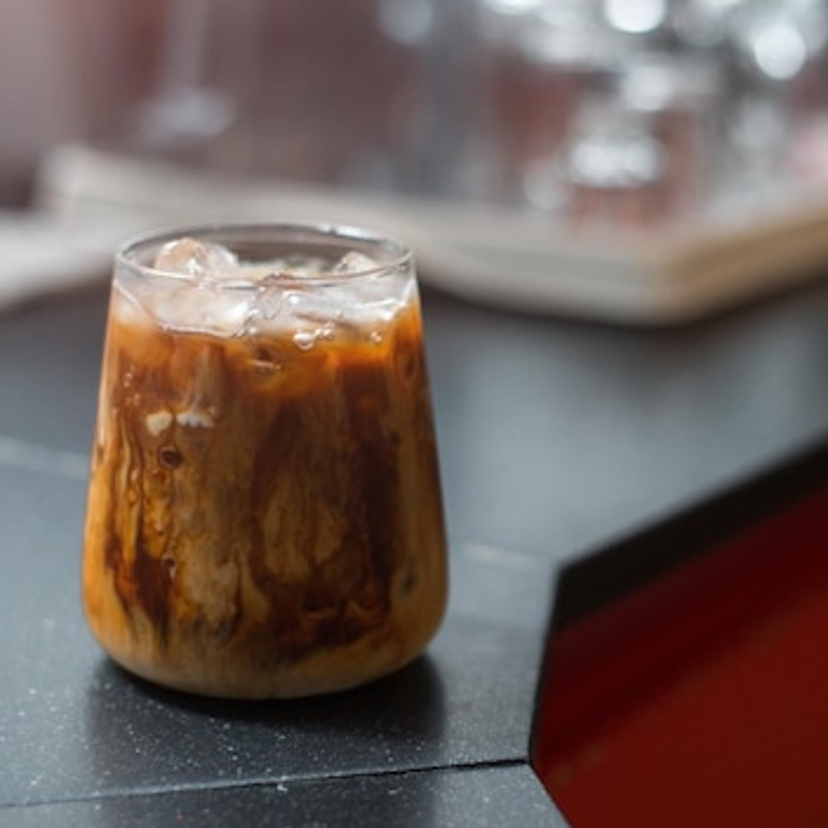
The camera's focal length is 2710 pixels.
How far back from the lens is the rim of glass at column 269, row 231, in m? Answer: 0.627 meters
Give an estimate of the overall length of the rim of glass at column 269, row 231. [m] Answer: 0.067 meters
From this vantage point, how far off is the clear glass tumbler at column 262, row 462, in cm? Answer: 56.6 centimeters
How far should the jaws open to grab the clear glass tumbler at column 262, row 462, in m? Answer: 0.073 meters
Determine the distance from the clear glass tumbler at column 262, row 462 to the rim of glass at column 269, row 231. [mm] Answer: 80 millimeters
